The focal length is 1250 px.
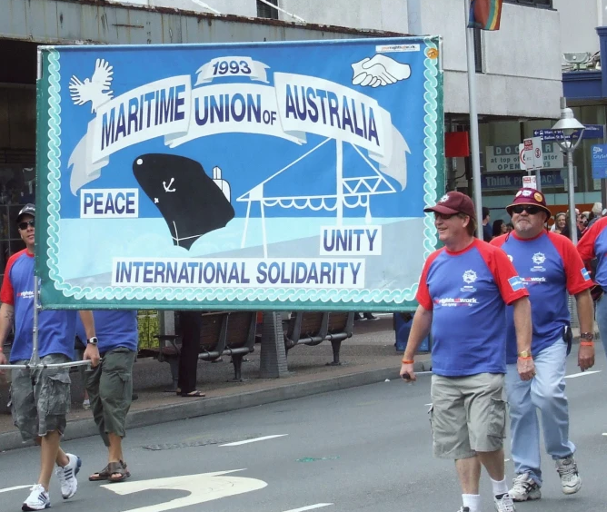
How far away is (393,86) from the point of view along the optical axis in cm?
770

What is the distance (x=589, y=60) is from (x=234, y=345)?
20.1 meters

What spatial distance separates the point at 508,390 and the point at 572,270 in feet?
2.80

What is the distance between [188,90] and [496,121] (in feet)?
73.0

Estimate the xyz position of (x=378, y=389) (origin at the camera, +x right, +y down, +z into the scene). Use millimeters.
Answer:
(899, 1606, 15028)

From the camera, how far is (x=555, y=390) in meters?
7.69

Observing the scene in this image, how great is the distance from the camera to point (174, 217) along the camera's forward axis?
27.2 feet

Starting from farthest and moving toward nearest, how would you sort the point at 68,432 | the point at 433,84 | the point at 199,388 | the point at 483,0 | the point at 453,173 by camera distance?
1. the point at 453,173
2. the point at 483,0
3. the point at 199,388
4. the point at 68,432
5. the point at 433,84

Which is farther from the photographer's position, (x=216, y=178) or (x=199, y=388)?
(x=199, y=388)

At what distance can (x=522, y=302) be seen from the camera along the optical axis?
6.87 meters

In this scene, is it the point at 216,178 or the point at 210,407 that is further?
the point at 210,407

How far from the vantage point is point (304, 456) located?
10207 millimetres

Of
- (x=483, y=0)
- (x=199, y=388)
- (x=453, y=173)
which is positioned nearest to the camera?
(x=199, y=388)

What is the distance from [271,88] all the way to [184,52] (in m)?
0.65

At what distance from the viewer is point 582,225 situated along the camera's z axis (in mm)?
24632

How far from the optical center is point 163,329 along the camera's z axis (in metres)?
18.6

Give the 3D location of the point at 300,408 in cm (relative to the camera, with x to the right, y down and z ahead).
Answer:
(-3, 166, 1360)

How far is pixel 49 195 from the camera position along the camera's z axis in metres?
8.47

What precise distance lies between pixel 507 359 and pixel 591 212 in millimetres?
18331

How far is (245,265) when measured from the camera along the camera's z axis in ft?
26.5

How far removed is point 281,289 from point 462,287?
1485 millimetres

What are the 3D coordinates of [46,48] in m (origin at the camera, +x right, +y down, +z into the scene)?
(-1.73, -1.40, 8.42)
